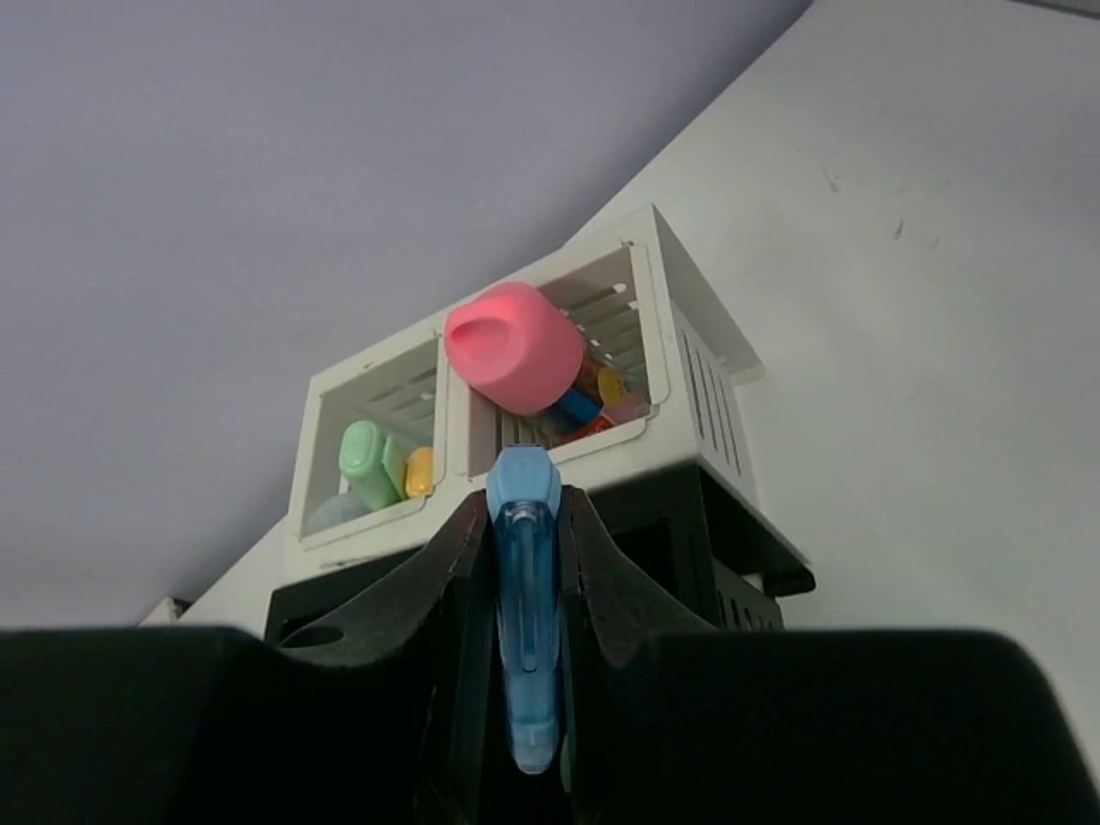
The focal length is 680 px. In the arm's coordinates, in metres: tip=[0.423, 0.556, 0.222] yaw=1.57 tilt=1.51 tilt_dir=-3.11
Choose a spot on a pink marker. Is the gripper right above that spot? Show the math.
Pink marker: at (513, 349)
Spot straight below the gripper: (775, 686)
Error right in the picture ≈ -0.027 m
Error up in the picture ≈ 0.080 m
Picture right, in the arm's axes = (cos(yaw), sin(yaw)) = (cos(1.57), sin(1.57)) = (0.001, 1.000)
Picture up, in the arm's axes = (-sin(yaw), cos(yaw)) = (-1.000, 0.001)
Move = error right × picture right + error up × picture up = -0.027 × (0.001, 1.000) + 0.080 × (-1.000, 0.001) = (-0.080, -0.027) m
Target = tip + move = (0.423, 0.556) + (-0.080, -0.027) = (0.343, 0.529) m
Distance to move = √((-0.080)² + (-0.027)²) = 0.084 m
Lined up (within 0.02 m)? 0.084 ≥ 0.02, so no
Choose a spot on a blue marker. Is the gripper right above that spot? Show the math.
Blue marker: at (525, 628)
Spot straight below the gripper: (775, 686)
Error right in the picture ≈ 0.002 m
Error up in the picture ≈ -0.028 m, ignoring height (the point only appears above the landing spot because of the viewpoint)
Picture right, in the arm's axes = (cos(yaw), sin(yaw)) = (cos(1.57), sin(1.57)) = (0.001, 1.000)
Picture up, in the arm's axes = (-sin(yaw), cos(yaw)) = (-1.000, 0.001)
Move = error right × picture right + error up × picture up = 0.002 × (0.001, 1.000) + (-0.028) × (-1.000, 0.001) = (0.028, 0.002) m
Target = tip + move = (0.423, 0.556) + (0.028, 0.002) = (0.451, 0.558) m
Distance to move = √(0.028² + 0.002²) = 0.028 m
Lined up (within 0.02 m)? 0.028 ≥ 0.02, so no
